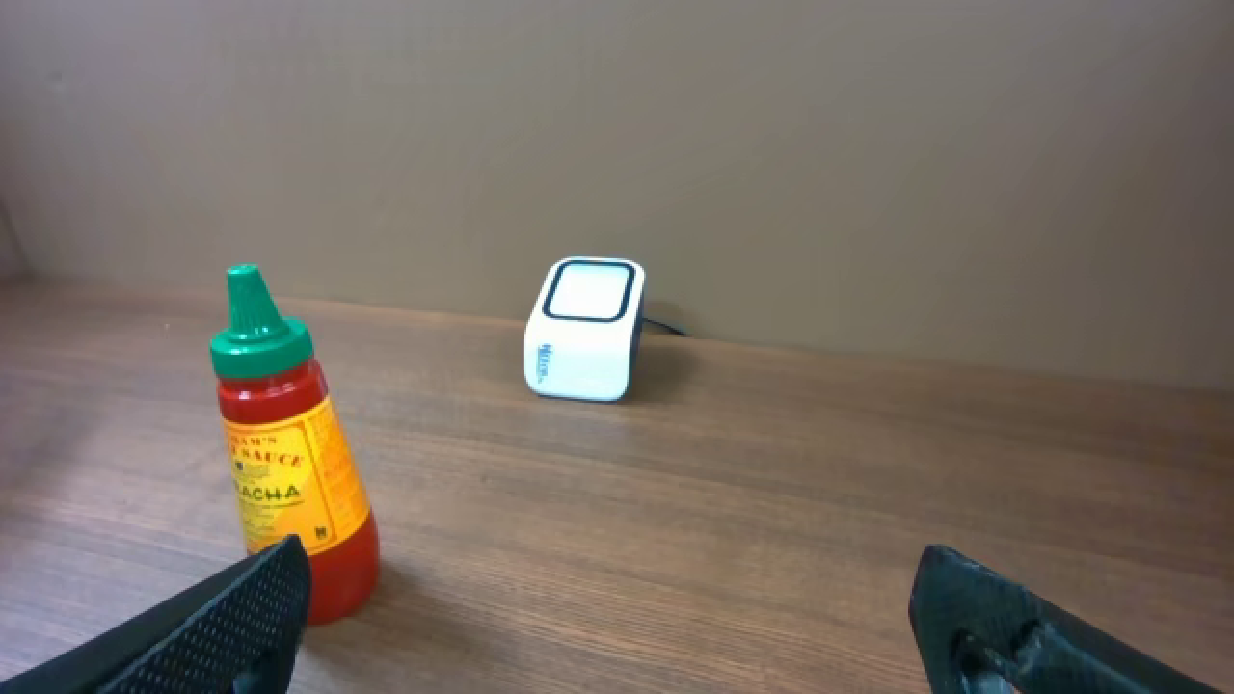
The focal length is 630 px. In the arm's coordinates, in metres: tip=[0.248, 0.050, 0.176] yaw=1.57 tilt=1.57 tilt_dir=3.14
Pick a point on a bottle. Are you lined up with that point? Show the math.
Bottle: pixel (301, 494)
Where the gripper would land if it went straight down: below the picture
Gap right in the picture ≈ -0.142 m
Gap up in the picture ≈ 0.158 m
Picture right, in the arm's axes = (cos(yaw), sin(yaw)) = (cos(1.57), sin(1.57)) = (0.001, 1.000)
Picture up, in the arm's axes = (-sin(yaw), cos(yaw)) = (-1.000, 0.001)
Move = gap right × picture right + gap up × picture up = -0.142 × (0.001, 1.000) + 0.158 × (-1.000, 0.001) = (-0.158, -0.142) m
New position = tip + move = (0.248, 0.050) + (-0.158, -0.142) = (0.090, -0.092) m
Length of the move = √((-0.158)² + (-0.142)²) = 0.212 m
Lined up (within 0.02 m)? 0.212 ≥ 0.02, so no
